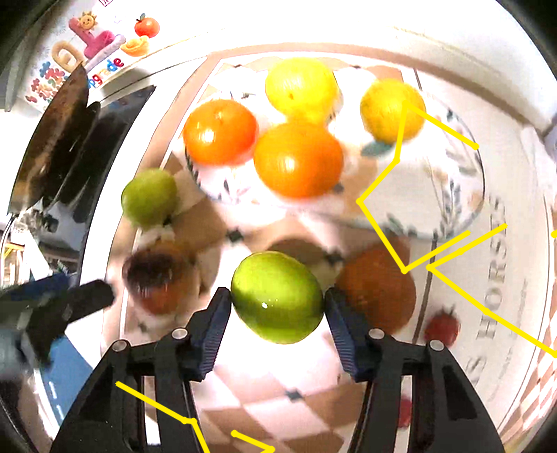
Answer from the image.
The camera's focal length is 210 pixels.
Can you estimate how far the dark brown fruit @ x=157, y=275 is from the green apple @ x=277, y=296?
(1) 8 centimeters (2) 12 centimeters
(1)
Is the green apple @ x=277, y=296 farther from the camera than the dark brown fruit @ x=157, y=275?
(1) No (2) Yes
(1)
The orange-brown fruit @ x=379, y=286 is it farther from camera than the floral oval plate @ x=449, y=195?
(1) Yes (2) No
(2)
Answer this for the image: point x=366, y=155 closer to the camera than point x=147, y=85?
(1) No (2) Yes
(2)
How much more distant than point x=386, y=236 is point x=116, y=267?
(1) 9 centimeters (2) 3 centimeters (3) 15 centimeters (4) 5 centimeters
(4)
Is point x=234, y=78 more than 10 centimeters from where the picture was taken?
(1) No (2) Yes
(2)
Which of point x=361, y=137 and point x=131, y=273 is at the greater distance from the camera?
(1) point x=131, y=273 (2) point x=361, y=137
(2)
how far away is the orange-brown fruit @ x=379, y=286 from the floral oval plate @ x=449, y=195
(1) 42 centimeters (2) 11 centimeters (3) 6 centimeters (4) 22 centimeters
(2)
